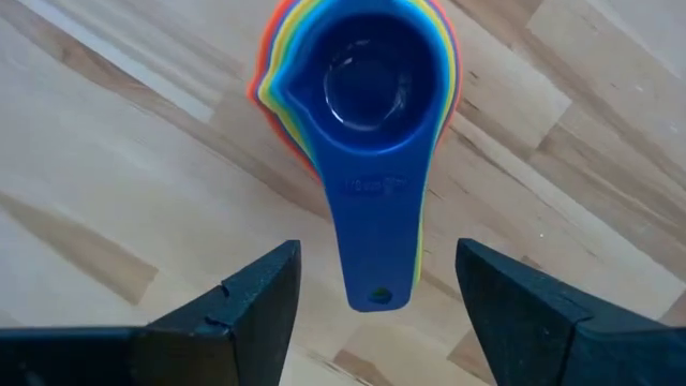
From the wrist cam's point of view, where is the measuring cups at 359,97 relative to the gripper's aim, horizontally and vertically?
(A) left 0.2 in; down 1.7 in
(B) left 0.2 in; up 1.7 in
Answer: B
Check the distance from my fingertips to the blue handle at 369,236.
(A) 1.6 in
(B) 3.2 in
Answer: A
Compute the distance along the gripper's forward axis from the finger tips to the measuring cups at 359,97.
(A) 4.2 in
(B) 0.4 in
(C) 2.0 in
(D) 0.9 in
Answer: C
